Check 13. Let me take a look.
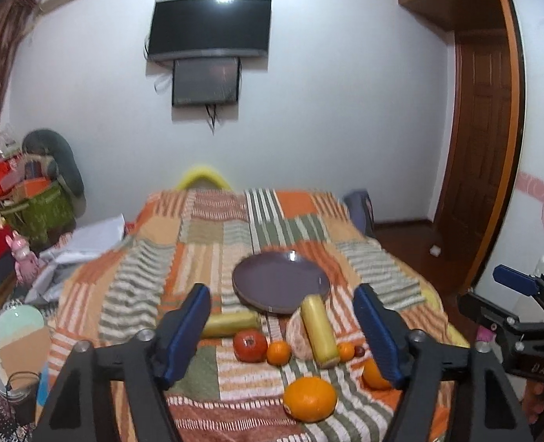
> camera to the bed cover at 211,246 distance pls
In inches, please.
23.1 inches.
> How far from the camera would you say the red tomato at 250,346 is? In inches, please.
11.6 inches.
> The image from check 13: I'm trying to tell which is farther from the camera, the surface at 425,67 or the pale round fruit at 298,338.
The surface at 425,67.
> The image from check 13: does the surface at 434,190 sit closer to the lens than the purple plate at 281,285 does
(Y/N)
N.
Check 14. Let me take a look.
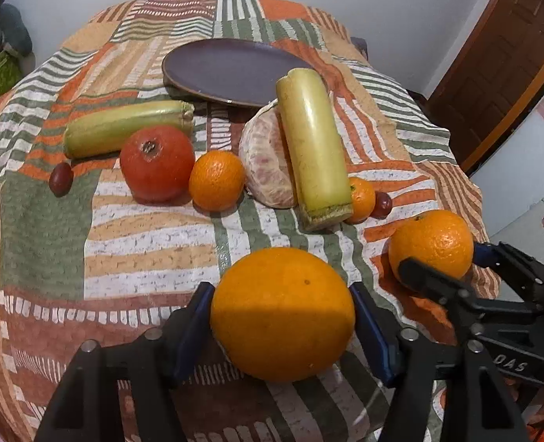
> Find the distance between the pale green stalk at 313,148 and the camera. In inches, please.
5.6 inches.
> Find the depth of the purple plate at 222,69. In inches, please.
9.4 inches.
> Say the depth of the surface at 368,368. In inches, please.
3.9 inches.
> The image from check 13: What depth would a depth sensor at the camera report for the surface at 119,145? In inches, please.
49.7 inches.
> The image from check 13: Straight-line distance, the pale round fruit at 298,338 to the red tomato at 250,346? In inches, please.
3.0 inches.
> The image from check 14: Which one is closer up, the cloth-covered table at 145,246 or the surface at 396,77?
The cloth-covered table at 145,246.
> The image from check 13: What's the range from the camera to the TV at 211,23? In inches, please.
40.2 inches.
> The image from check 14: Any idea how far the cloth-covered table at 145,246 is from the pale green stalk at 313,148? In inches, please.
4.5 inches.
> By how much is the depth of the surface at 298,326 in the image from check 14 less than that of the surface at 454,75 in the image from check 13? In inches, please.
52.6 inches.
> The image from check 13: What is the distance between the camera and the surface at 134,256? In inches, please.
18.2 inches.
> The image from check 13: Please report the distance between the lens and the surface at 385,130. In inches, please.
63.6 inches.
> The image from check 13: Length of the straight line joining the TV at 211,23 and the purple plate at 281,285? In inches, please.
57.0 inches.
